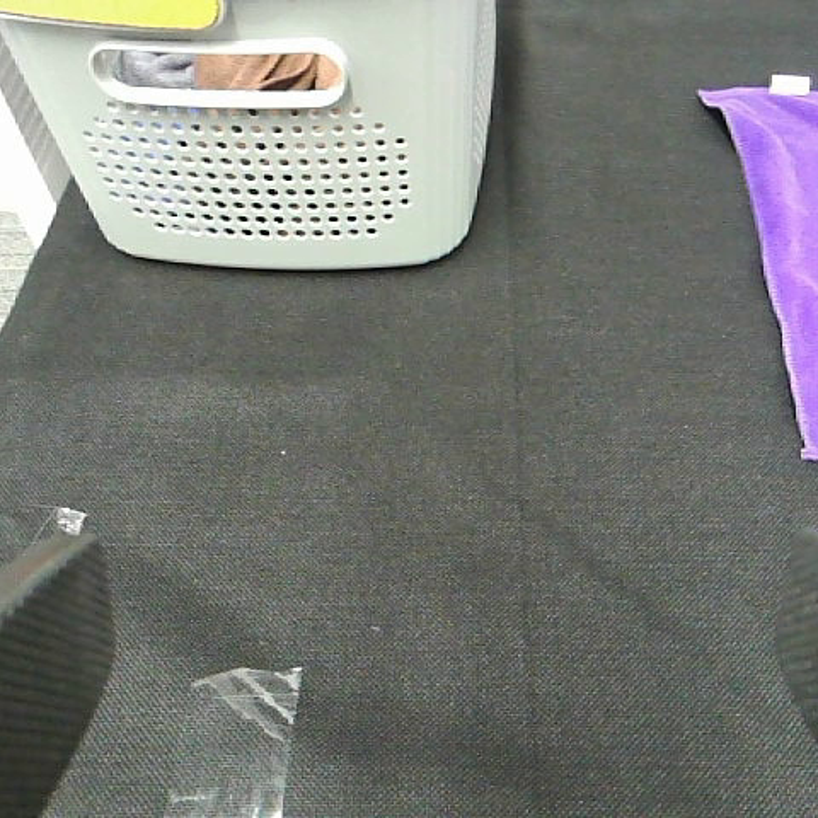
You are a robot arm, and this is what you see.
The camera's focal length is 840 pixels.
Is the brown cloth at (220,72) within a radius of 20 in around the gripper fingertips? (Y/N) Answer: Y
